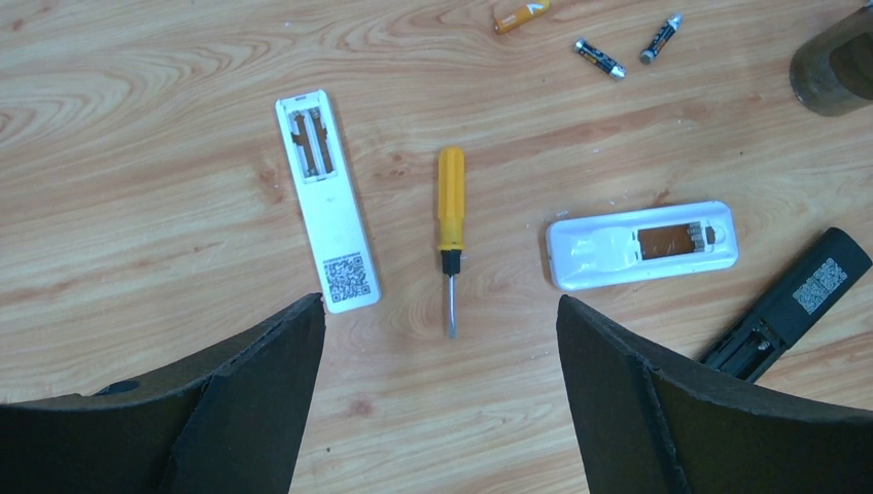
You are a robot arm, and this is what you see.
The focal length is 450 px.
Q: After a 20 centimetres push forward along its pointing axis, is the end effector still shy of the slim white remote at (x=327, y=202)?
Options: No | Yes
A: No
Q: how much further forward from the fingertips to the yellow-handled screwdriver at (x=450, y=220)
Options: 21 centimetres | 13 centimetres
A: 13 centimetres
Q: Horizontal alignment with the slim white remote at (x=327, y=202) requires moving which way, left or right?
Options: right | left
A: left
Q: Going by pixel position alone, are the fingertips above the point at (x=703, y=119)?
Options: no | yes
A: no
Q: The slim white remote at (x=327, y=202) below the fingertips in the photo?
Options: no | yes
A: no
